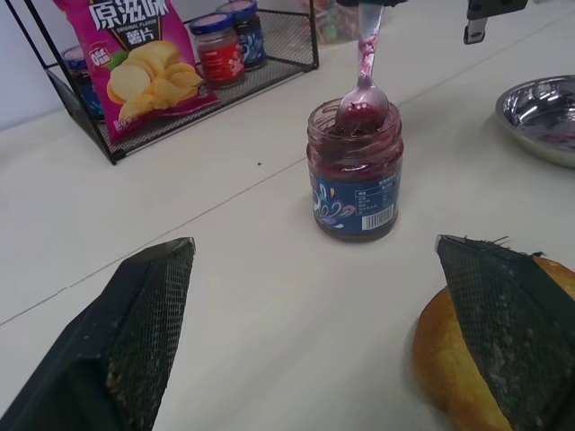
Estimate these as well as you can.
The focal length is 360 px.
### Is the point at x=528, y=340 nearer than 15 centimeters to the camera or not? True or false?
True

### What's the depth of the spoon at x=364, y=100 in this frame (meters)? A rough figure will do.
0.20 meters

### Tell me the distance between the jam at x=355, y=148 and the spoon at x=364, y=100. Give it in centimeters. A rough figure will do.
3 centimeters

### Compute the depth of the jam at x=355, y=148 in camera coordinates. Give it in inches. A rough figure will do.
8 inches

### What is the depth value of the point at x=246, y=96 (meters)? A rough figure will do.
0.46 meters

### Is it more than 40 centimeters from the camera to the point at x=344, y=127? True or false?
False

